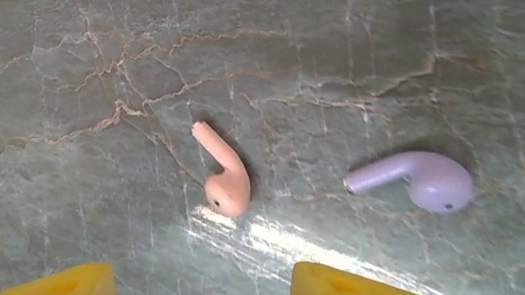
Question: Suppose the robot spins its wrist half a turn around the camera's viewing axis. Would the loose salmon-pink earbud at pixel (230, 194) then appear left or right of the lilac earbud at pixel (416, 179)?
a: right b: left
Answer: a: right

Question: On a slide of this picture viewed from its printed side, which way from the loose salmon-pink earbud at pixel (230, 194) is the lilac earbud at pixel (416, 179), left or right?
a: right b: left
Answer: a: right

